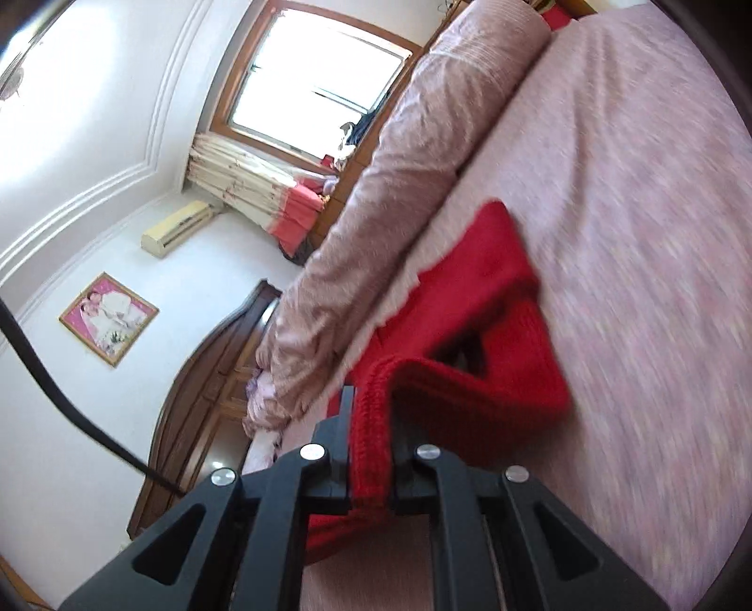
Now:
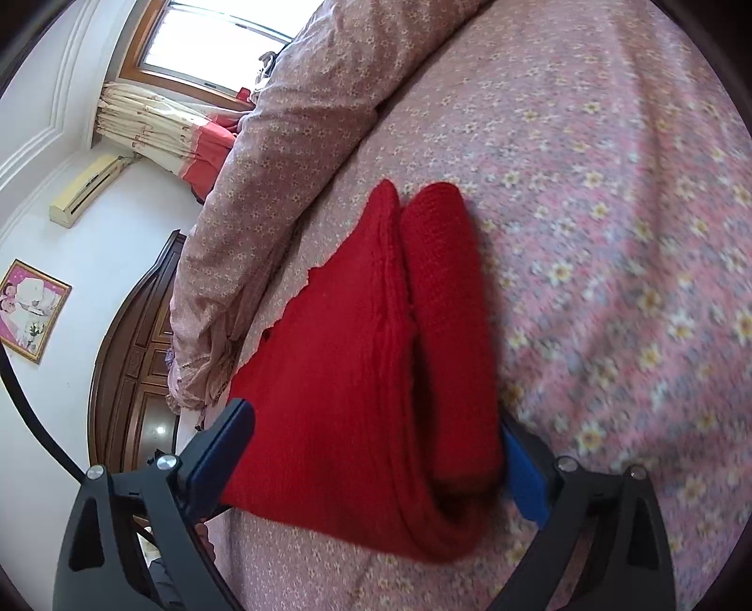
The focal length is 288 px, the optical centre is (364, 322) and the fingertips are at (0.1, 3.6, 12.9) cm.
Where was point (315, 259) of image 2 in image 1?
[422, 269]
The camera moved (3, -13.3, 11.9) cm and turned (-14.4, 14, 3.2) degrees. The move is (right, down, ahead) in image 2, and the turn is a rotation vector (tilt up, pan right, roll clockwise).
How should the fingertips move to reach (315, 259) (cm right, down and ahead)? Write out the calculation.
Match in image 1: (422, 269)
Lens distortion: small
With the camera's turn undone = (422, 269) rotated by (14.4, -14, -3.2) degrees = (347, 189)
Parallax in y = 189 - 259 = -70 px
Pixels from centre = 189 - 322 = -133 px
Depth = (focal length × move down - pixels from centre × move ahead) / parallax = (288 × (-13.3) - (-133) × 11.9) / (-70) = (-3830.4 - (-1582.7)) / (-70) = -2247.7 / (-70) = 32.1 cm
Right of the camera ≈ -5.6 cm
Down from the camera ≈ -7.1 cm
From the fingertips = (right, down, depth) - fingertips = (-5.6, -7.1, 32.1) - (0.1, 3.6, 12.9) = (-5.7, -10.7, 19.2) cm
If I closed now, would that point be between the fingertips? no
